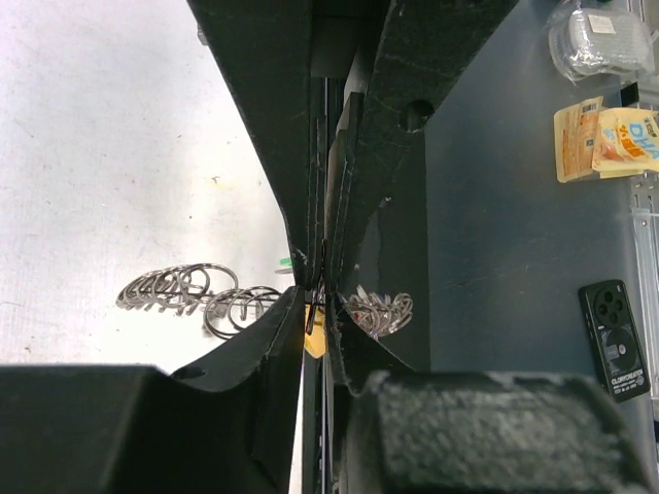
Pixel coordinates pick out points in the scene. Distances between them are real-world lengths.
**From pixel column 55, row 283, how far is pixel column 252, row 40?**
Approximately 42.1 centimetres.

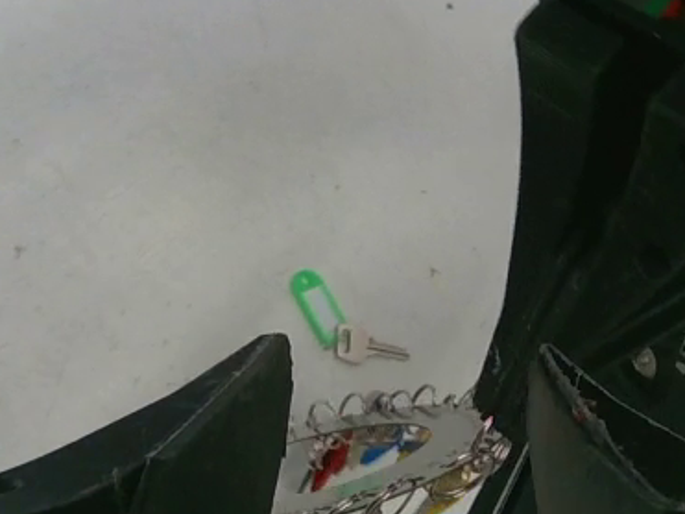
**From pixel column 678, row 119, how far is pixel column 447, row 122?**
Approximately 44.1 centimetres.

